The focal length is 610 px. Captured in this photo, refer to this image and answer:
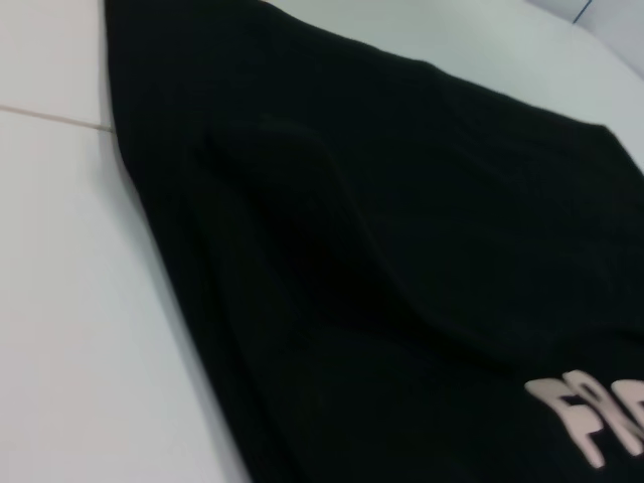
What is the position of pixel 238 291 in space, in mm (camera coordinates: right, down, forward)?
(-30, 18, 241)

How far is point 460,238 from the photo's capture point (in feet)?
1.208

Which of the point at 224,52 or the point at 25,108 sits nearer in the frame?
the point at 25,108

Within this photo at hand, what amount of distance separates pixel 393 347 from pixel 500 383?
0.172 feet

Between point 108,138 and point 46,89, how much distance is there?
0.127ft

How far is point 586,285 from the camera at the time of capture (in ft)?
1.311

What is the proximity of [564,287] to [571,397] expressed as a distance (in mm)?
113

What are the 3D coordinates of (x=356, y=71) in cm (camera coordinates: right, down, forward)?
(3.1, -13.2, 46.7)

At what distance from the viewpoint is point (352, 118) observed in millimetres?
418

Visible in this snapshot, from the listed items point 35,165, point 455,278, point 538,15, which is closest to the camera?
point 35,165

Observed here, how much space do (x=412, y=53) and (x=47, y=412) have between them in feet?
1.544

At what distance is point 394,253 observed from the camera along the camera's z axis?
325 millimetres

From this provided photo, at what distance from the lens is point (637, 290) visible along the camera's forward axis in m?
0.430

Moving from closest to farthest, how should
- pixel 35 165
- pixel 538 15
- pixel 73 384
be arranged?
pixel 73 384, pixel 35 165, pixel 538 15

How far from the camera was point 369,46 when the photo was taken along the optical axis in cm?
51.4

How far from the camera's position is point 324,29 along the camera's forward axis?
492 millimetres

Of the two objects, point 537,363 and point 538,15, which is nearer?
point 537,363

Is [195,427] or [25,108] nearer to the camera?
[195,427]

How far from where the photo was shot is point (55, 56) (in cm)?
31.3

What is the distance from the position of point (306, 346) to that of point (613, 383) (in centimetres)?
18.2

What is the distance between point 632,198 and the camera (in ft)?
1.817

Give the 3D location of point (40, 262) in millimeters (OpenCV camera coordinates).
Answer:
(-100, 6, 224)

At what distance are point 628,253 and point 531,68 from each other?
1.057 ft
